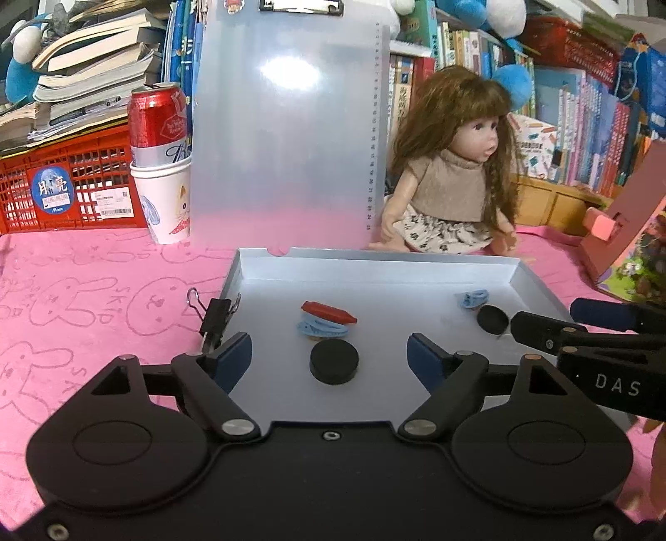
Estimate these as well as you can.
Operator: the depth at the surface at 261,343?
Robot: 21.9 cm
Operator: Depth check: is the surface at 404,308 in front of the surface at 420,351 from the camera's point of view? (Y/N)
Robot: N
Operator: Need depth of the surface at 338,274 from the camera.
Robot: 28.6 cm
Operator: Which is nearer to the camera, would you say: the surface at 284,191 or the surface at 568,217?
Robot: the surface at 284,191
Operator: What distance is there between the surface at 261,343 and the surface at 420,351?
Robot: 13.4 cm
Operator: Please verify whether the lens is less than 60 cm from the surface at 163,99. (Y/N)
Robot: Y
